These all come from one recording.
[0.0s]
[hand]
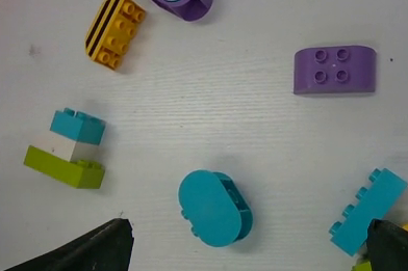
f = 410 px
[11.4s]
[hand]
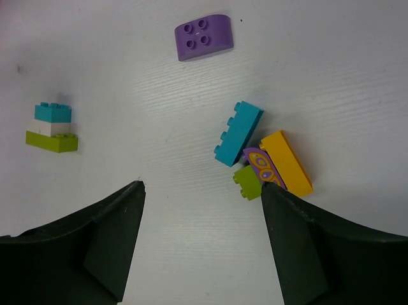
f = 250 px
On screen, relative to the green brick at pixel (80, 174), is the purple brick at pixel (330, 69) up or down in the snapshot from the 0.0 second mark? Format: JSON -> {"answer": "up"}
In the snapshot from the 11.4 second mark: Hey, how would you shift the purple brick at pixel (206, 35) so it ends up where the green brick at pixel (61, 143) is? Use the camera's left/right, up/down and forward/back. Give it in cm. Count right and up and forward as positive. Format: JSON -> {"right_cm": -19.0, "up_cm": -10.6, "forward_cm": 8.0}
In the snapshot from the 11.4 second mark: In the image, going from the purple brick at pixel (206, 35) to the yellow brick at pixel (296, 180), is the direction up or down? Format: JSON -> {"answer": "down"}
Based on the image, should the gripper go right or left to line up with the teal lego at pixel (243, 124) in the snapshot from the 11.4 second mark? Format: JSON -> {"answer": "right"}
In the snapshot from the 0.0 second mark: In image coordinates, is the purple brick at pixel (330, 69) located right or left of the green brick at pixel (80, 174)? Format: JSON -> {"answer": "right"}
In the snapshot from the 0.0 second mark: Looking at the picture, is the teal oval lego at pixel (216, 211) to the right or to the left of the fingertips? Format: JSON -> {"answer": "left"}
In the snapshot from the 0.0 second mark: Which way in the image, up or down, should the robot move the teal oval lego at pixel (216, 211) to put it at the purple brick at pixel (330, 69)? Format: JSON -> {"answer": "up"}
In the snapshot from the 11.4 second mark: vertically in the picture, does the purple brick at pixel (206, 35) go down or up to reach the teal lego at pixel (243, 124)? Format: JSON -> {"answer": "down"}
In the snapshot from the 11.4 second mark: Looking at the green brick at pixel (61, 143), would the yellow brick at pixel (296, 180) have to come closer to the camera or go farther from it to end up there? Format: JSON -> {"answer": "farther"}
